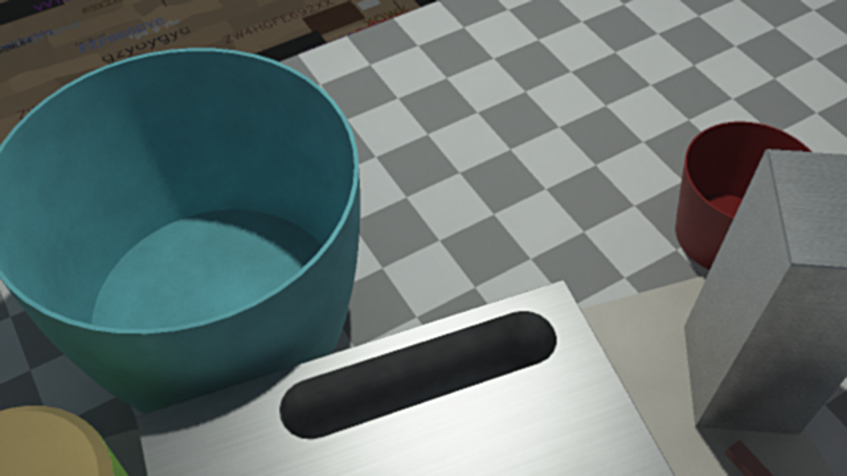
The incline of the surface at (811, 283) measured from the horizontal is 90°.
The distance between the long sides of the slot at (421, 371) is 2.9 cm.
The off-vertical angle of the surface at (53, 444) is 90°.
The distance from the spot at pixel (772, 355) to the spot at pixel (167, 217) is 33.7 cm.
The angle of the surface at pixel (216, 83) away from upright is 2°.
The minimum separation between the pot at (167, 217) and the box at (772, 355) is 17.2 cm.
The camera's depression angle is 53°.
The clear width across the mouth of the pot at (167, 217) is 16.4 cm.
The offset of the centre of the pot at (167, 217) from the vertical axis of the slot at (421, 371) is 13.6 cm.
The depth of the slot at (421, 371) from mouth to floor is 4.2 cm.
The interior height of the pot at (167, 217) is 11.2 cm.
